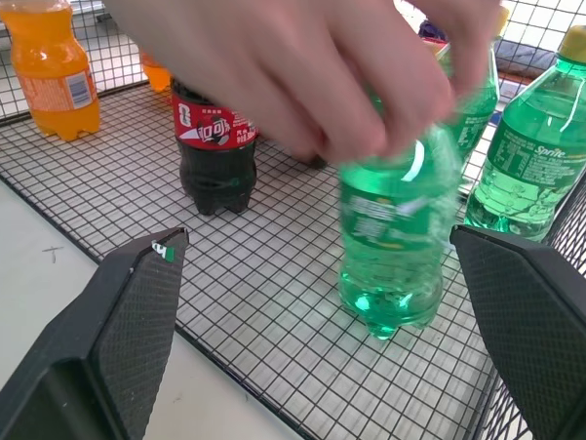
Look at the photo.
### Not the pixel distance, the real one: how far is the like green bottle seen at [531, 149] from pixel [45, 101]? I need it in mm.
403

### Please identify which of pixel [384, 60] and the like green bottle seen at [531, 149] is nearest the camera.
pixel [384, 60]

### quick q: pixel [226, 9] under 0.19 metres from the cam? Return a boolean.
True

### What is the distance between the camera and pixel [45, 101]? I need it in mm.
350

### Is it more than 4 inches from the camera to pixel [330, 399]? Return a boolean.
True

